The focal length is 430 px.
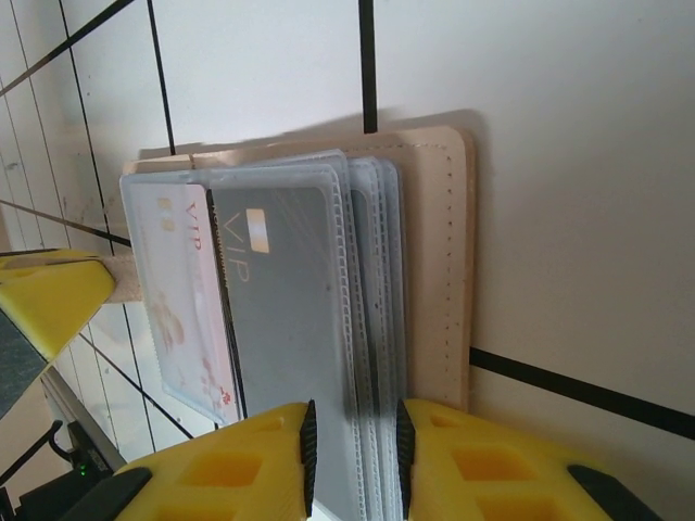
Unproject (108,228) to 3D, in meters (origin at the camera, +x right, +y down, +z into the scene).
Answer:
(-0.135, -0.021, 0.241)

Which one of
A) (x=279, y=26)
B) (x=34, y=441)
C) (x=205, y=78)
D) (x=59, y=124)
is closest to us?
(x=279, y=26)

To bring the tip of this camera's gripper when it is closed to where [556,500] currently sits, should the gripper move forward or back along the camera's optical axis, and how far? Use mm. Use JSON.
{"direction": "back", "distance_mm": 36}

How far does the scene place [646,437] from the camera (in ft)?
0.219

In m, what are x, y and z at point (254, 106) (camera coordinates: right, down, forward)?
(-0.026, -0.044, 0.120)

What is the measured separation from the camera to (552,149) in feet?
0.222

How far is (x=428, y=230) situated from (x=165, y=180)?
96mm

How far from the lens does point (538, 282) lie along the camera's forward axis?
74 millimetres

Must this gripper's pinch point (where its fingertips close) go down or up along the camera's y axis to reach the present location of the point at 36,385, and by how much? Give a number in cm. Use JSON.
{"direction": "down", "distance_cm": 14.9}

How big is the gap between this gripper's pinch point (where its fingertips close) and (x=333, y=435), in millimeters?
13

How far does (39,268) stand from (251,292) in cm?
11.9

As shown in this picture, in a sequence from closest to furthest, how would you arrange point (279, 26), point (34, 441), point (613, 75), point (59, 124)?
point (613, 75) < point (279, 26) < point (59, 124) < point (34, 441)

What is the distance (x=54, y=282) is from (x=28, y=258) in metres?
0.032

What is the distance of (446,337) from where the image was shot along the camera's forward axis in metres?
0.086

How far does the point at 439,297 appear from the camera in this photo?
0.279 ft

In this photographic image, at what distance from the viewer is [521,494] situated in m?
0.058

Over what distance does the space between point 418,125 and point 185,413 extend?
0.641 feet

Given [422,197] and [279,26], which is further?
[279,26]

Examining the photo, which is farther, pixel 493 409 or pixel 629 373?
pixel 493 409

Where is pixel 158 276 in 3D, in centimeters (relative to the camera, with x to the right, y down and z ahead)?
(-7.2, 0.4, 16.3)

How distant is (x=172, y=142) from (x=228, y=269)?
0.068 m

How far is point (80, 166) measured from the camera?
0.250 metres

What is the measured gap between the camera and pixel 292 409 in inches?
3.37

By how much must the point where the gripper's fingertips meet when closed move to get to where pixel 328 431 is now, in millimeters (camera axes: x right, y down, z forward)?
(-7, 6, 11)

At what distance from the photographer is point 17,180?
1.322 feet

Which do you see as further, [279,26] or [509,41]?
[279,26]

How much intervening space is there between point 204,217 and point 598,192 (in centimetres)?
10.1
